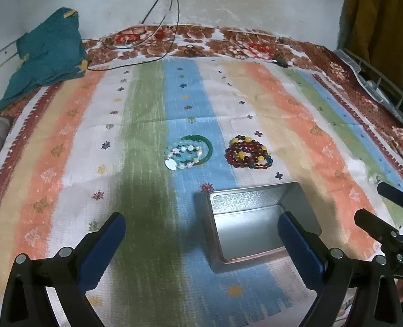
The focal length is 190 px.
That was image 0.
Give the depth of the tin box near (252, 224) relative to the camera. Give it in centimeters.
26.7
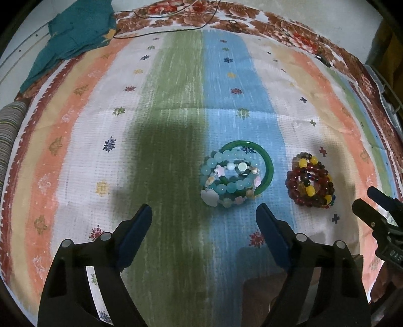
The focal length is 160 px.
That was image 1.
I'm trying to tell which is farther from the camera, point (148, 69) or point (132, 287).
point (148, 69)
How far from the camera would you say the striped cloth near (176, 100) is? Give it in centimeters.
22.0
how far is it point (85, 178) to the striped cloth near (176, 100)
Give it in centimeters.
17.4
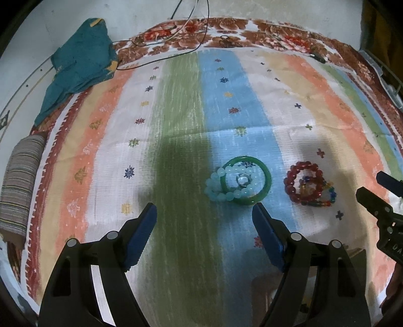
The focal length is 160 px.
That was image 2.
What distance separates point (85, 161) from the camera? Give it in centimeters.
25.0
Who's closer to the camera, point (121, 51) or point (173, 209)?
point (173, 209)
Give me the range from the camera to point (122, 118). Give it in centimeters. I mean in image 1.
19.6
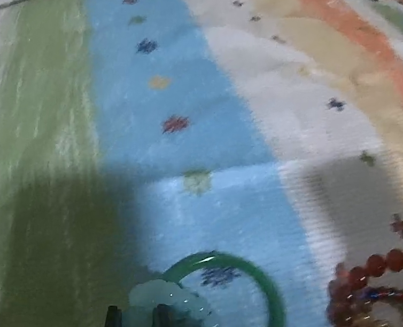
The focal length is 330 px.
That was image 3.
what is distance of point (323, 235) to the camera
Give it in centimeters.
19.6
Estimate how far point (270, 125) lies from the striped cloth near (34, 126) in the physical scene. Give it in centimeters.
17.9
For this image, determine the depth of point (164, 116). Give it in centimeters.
24.7
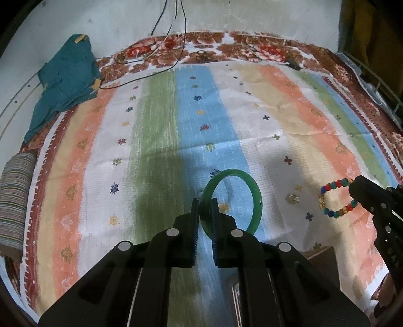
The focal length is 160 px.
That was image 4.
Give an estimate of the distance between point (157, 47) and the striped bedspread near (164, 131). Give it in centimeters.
60.8
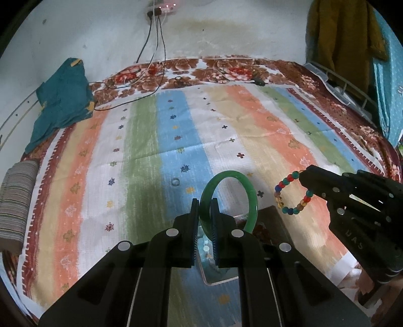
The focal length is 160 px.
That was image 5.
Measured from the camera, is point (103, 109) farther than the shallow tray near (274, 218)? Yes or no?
Yes.
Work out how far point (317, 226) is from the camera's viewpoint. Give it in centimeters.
25.1
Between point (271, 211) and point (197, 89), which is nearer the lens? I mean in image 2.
point (271, 211)
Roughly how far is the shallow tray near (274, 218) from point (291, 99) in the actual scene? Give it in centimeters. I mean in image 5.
69.8
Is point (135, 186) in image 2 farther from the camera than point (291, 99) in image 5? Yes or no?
No.
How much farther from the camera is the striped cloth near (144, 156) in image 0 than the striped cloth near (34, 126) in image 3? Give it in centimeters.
10.7
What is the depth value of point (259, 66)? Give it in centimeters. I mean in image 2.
36.5
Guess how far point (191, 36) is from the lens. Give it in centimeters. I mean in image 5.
69.3
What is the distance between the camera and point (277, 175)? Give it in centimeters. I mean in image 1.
18.7
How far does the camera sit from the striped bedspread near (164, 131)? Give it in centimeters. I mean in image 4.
32.0
